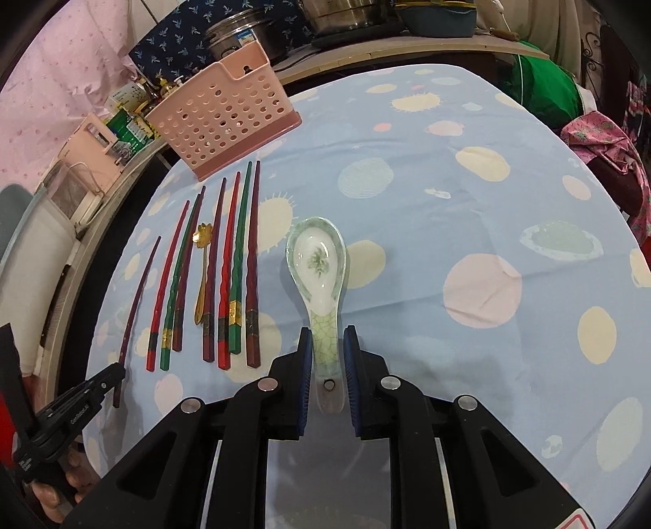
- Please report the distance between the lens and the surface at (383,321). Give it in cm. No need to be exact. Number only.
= 14
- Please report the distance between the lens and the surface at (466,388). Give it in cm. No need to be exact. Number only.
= 10
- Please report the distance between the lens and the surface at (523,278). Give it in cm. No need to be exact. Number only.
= 11
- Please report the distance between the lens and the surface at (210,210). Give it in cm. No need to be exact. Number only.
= 28
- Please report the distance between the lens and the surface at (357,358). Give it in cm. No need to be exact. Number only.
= 9
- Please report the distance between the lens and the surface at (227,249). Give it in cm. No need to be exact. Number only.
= 22
